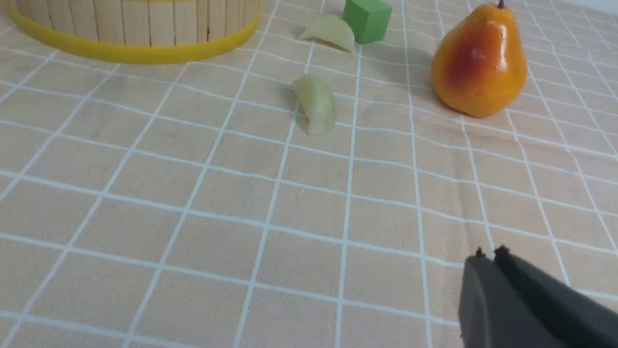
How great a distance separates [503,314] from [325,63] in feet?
1.171

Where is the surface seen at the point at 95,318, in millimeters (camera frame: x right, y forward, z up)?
(-101, 209, -65)

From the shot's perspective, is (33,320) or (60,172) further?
(60,172)

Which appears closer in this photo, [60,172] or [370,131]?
[60,172]

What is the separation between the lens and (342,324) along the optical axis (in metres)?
0.228

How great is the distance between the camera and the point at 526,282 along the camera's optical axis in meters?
0.102

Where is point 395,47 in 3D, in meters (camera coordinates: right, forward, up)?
(0.092, 0.463, 0.141)

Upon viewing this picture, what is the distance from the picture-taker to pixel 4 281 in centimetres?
21.4

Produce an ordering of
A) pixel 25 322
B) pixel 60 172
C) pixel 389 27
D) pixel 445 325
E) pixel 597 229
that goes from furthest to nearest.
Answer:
pixel 389 27, pixel 597 229, pixel 60 172, pixel 445 325, pixel 25 322

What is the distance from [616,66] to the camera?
525mm

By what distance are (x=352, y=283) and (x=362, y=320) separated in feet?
0.072

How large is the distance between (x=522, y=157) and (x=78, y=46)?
0.370 metres

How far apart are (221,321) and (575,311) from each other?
167 millimetres

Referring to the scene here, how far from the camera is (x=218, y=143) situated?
312 millimetres

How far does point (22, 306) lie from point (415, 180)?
0.809 feet

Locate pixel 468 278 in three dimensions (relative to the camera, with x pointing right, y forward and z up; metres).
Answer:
(0.041, 0.113, -0.025)

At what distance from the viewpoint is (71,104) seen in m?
0.316

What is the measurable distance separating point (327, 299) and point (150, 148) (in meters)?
0.157

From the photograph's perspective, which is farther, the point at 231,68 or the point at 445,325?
the point at 231,68

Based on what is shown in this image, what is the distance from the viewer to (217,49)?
0.388 metres

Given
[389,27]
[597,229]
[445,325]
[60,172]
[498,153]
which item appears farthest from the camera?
[389,27]

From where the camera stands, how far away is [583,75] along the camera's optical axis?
49.2cm

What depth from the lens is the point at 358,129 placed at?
35.1 centimetres
